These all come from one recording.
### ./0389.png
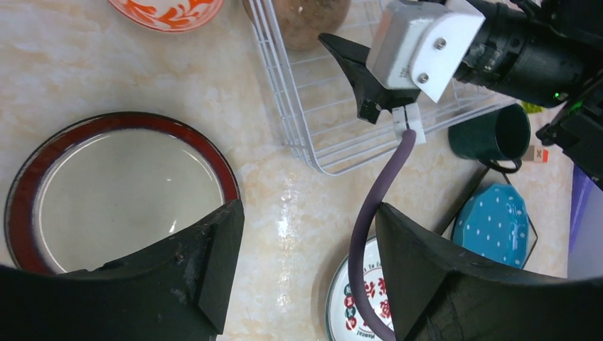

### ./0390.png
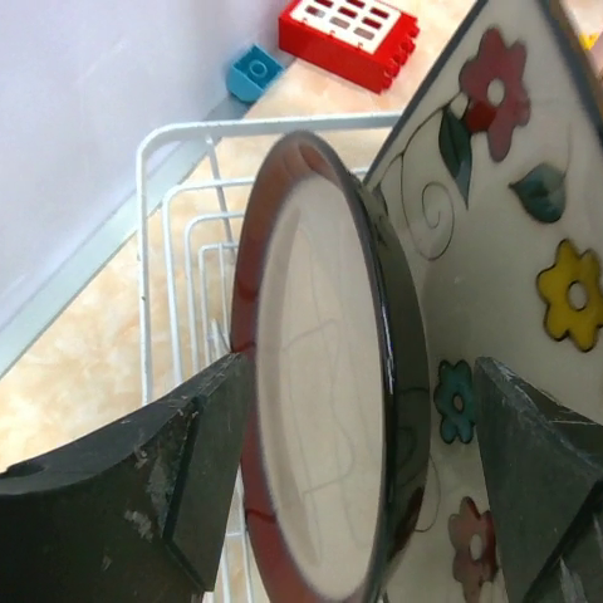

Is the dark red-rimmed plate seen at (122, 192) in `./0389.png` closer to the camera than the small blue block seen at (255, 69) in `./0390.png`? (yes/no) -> yes
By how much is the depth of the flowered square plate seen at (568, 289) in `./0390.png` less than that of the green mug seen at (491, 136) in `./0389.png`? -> 27 cm
